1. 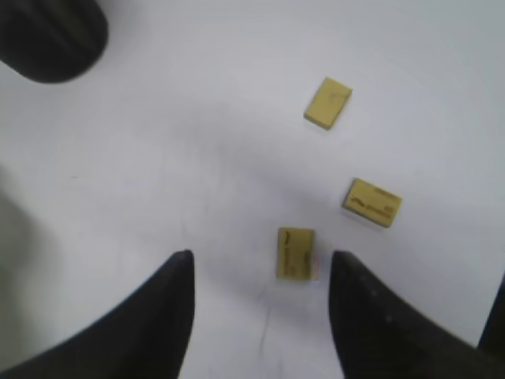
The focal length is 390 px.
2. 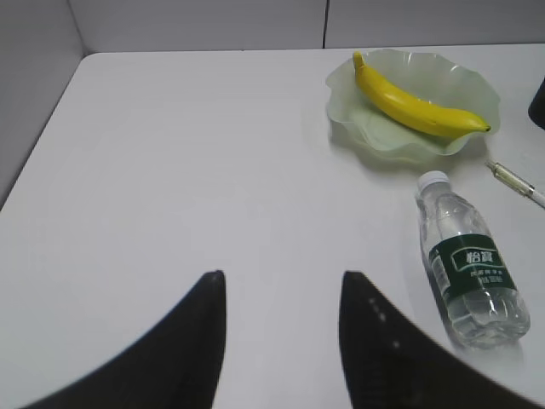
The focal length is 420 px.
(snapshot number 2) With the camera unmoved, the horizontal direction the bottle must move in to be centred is left.
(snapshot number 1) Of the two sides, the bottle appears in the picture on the left.
